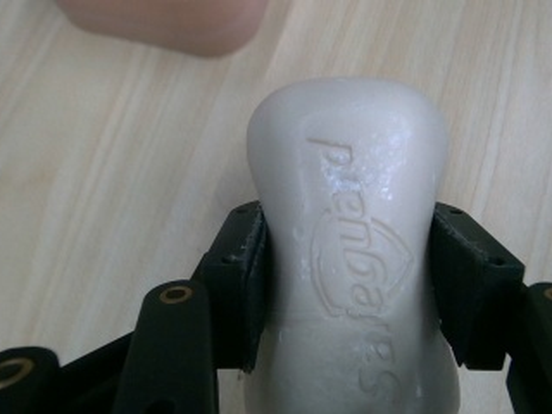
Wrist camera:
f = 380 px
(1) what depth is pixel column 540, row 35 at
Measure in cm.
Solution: About 13.8 cm.
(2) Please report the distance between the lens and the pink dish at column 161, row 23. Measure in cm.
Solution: 14.0 cm from the camera.
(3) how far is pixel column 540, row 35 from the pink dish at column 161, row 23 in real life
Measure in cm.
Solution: I'd say 14.6 cm.
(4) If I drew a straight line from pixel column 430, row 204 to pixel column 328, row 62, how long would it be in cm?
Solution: It comes to 9.0 cm.
